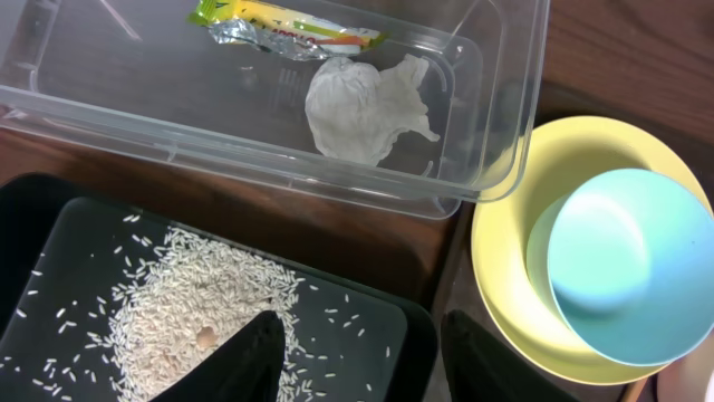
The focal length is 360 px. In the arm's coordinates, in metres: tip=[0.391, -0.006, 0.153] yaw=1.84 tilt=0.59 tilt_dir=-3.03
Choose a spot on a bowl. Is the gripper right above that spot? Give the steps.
Bowl: at (620, 252)
Going straight down, the gripper lands at: (332, 281)
Error right in the image ≈ 0.216 m
Error up in the image ≈ 0.021 m
Image right, in the arm's axes = (cos(yaw), sin(yaw)) = (cos(1.84), sin(1.84)) = (-0.266, 0.964)
Image up, in the arm's axes = (-sin(yaw), cos(yaw)) = (-0.964, -0.266)
Move = error right * image right + error up * image up = 0.216 * (-0.266, 0.964) + 0.021 * (-0.964, -0.266) = (-0.078, 0.203) m
Target = tip + move = (0.391, -0.006) + (-0.078, 0.203) = (0.313, 0.197) m
Length of the move = sqrt((-0.078)^2 + 0.203^2) = 0.217 m
Lined up (within 0.02 m)? 0.217 >= 0.02, so no
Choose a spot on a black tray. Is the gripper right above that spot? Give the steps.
Black tray: at (50, 210)
Going straight down, the gripper lands at: (332, 281)
Error right in the image ≈ -0.187 m
Error up in the image ≈ 0.044 m
Image right, in the arm's axes = (cos(yaw), sin(yaw)) = (cos(1.84), sin(1.84)) = (-0.266, 0.964)
Image up, in the arm's axes = (-sin(yaw), cos(yaw)) = (-0.964, -0.266)
Move = error right * image right + error up * image up = -0.187 * (-0.266, 0.964) + 0.044 * (-0.964, -0.266) = (0.007, -0.192) m
Target = tip + move = (0.391, -0.006) + (0.007, -0.192) = (0.398, -0.198) m
Length of the move = sqrt(0.007^2 + (-0.192)^2) = 0.192 m
Lined up (within 0.02 m)? 0.192 >= 0.02, so no
